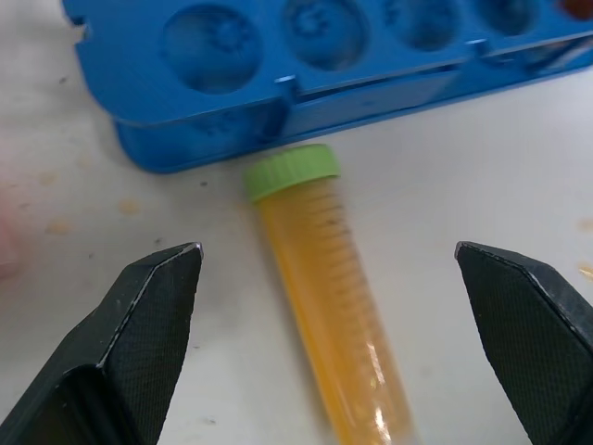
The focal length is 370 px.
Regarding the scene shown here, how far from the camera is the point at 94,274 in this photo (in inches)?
5.25

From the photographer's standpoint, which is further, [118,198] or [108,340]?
[118,198]

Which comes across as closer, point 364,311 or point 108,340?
point 108,340

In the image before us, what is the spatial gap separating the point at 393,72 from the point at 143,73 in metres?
0.08

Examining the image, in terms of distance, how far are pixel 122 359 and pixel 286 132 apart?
0.10 m

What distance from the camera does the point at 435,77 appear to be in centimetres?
13.7

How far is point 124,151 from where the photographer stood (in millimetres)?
143

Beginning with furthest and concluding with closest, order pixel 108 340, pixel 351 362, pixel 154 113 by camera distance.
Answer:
pixel 351 362 → pixel 154 113 → pixel 108 340

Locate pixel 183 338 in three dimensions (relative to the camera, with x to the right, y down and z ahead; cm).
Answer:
(-2.6, 2.6, 8.4)

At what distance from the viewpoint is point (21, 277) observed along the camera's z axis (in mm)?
128

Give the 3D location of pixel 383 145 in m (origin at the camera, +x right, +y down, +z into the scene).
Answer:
(0.039, -0.037, 0.168)

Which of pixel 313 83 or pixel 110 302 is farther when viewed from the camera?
pixel 313 83

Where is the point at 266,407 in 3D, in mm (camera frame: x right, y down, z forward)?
(-12, 69, 137)

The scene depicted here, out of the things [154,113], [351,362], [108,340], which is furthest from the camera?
[351,362]

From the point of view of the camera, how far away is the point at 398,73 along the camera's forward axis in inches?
5.08

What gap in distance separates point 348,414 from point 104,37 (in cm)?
15.1

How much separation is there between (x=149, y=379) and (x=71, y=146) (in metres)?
0.11

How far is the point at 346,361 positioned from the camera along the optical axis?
0.14m

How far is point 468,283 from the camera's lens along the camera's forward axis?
95 mm

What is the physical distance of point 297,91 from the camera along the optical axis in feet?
0.39

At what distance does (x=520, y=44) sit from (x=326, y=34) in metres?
0.08

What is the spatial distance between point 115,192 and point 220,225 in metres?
0.04

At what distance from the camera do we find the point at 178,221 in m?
0.14
